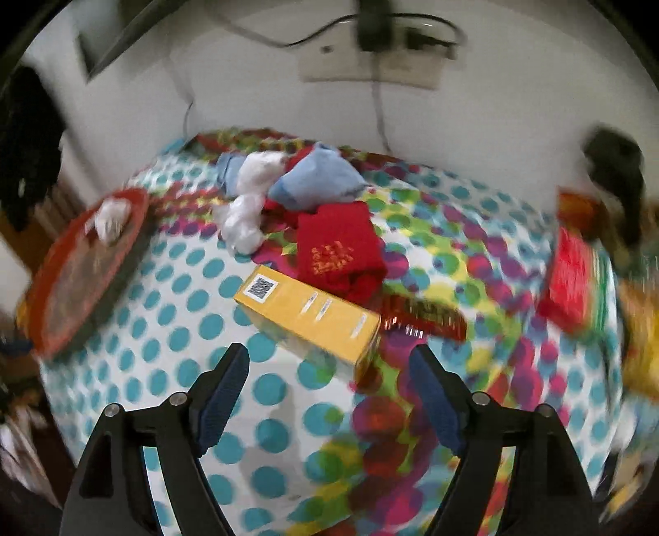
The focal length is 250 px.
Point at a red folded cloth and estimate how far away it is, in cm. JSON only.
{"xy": [338, 250], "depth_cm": 17.4}
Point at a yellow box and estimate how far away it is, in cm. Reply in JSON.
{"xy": [313, 317], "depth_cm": 13.6}
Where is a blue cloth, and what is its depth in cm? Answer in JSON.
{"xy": [316, 177], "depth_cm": 19.6}
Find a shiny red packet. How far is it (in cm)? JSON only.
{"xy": [424, 317], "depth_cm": 16.4}
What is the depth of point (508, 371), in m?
0.145
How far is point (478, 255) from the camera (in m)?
0.207
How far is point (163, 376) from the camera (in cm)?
17.0
